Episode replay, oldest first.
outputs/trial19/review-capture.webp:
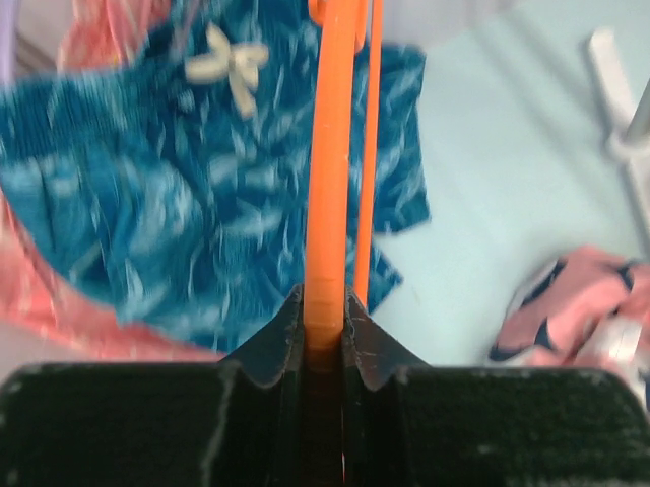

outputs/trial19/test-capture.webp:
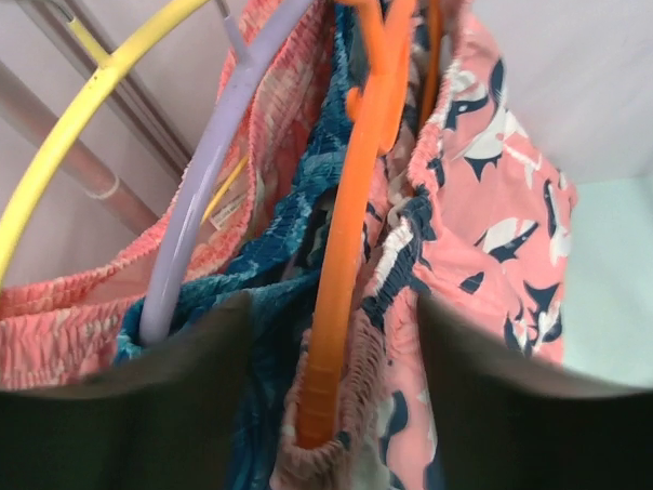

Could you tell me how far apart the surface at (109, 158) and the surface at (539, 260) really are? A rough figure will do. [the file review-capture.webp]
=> 496 mm
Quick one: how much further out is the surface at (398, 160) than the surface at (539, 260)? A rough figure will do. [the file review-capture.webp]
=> 113 mm
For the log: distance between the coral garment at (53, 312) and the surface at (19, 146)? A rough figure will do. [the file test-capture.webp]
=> 176 mm
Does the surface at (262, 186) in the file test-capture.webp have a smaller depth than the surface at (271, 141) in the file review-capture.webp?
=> yes
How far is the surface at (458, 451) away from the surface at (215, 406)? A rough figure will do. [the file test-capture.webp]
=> 55 mm
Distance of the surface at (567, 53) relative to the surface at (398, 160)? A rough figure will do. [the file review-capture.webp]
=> 297 mm
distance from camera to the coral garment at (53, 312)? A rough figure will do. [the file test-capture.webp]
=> 193 mm
